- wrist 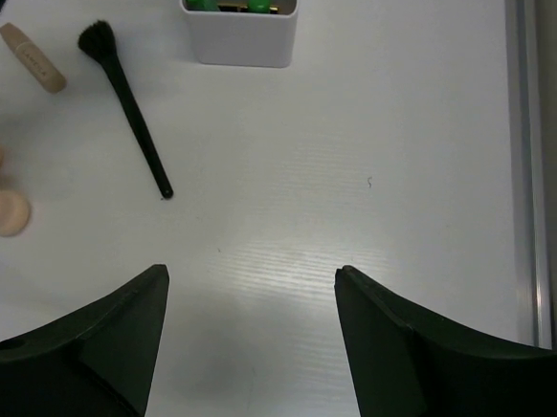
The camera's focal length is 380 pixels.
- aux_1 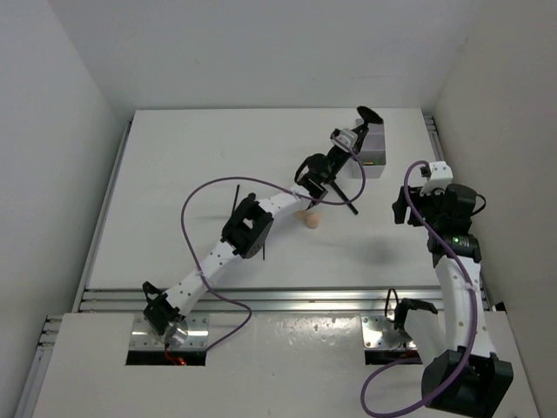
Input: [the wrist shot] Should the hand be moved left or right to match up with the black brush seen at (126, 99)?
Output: left
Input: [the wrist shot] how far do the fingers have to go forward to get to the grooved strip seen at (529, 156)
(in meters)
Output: 0.187
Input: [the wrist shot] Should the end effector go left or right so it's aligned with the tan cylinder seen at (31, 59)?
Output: left
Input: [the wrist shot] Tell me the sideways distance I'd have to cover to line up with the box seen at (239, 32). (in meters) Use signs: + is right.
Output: -0.010
